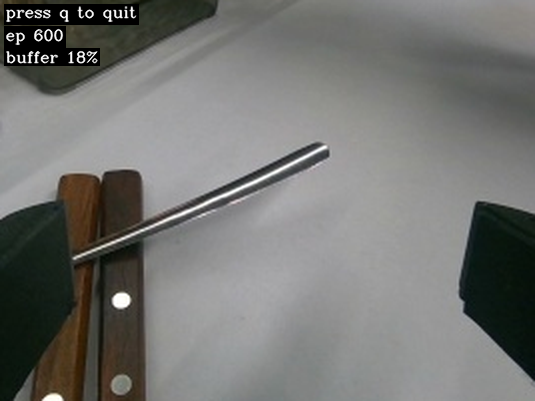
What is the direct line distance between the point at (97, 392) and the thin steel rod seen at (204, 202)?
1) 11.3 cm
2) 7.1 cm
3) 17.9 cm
2
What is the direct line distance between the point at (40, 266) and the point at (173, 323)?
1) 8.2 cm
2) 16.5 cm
1
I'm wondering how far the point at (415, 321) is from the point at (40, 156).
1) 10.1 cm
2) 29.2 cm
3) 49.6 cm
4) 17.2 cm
4
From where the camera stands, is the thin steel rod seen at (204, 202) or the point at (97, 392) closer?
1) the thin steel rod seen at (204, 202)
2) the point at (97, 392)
2
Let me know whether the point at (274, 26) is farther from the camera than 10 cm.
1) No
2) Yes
2
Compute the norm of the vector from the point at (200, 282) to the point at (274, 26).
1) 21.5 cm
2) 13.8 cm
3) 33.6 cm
1
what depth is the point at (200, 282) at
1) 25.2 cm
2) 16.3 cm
2
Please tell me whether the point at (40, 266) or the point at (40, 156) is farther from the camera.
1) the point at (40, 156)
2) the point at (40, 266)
1
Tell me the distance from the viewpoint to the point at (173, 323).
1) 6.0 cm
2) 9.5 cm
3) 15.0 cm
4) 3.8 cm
3
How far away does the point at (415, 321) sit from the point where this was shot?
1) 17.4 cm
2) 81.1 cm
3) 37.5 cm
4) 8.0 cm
1
